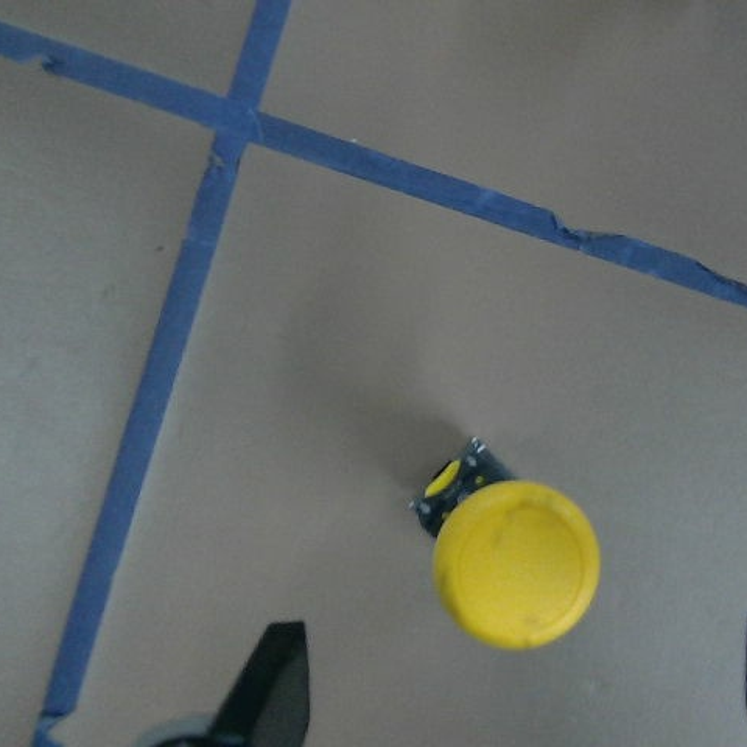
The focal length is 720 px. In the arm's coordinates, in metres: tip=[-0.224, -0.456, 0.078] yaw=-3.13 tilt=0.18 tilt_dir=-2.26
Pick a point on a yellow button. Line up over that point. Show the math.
Yellow button: pixel (515, 551)
Going straight down, the gripper lands at: (517, 626)
Offset right in the image ≈ -0.001 m
Offset up in the image ≈ 0.018 m
Image right, in the arm's axes = (cos(yaw), sin(yaw)) = (cos(-3.13), sin(-3.13)) = (-1.000, -0.012)
Image up, in the arm's axes = (-sin(yaw), cos(yaw)) = (0.012, -1.000)
Move = offset right × image right + offset up × image up = -0.001 × (-1.000, -0.012) + 0.018 × (0.012, -1.000) = (0.001, -0.018) m
New position = tip + move = (-0.224, -0.456) + (0.001, -0.018) = (-0.223, -0.474) m
Length of the move = √(0.001² + (-0.018)²) = 0.018 m
Already lined up (within 0.02 m)? 0.018 < 0.02, so yes
